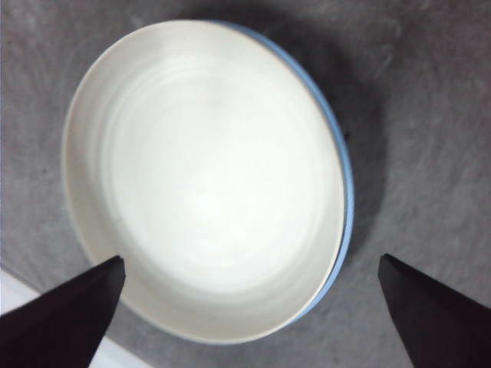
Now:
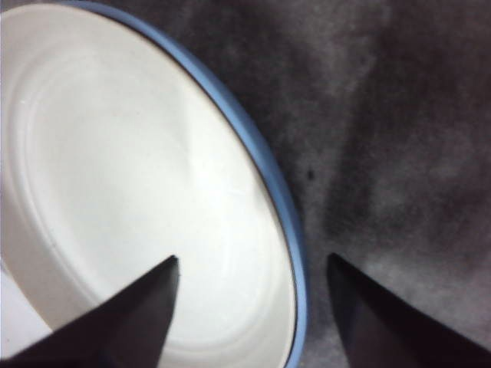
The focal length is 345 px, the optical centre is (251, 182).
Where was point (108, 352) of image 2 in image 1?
on the gripper
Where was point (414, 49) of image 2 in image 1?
[415, 51]
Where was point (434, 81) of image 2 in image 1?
[427, 68]
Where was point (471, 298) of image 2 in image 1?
[456, 207]
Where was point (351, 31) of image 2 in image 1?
[378, 41]
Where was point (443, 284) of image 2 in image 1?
[438, 200]
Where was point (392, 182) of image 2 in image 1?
[403, 134]
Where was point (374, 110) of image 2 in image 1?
[391, 88]
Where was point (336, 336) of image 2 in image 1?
[361, 260]
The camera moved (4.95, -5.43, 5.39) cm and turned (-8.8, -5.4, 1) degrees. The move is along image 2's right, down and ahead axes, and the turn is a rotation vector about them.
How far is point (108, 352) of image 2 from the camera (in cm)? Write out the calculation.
In image 1: it moves with the camera, so can't triangulate
Depth by eye ≈ 7.5 cm
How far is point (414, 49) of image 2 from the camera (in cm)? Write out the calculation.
In image 1: (415, 51)
Lens distortion: small
With the camera's turn undone = (415, 51) rotated by (8.8, 5.4, -1) degrees = (469, -27)
Disparity in y = -27 - 49 = -76 px
Pixels from centre = -27 - 182 = -209 px
Depth = (focal length · move down - pixels from centre · move ahead) / disparity = (345 · (-5.43) - (-209) · 5.39) / (-76) = (-1873.35 - (-1126.51)) / (-76) = -746.84 / (-76) = 9.8 cm
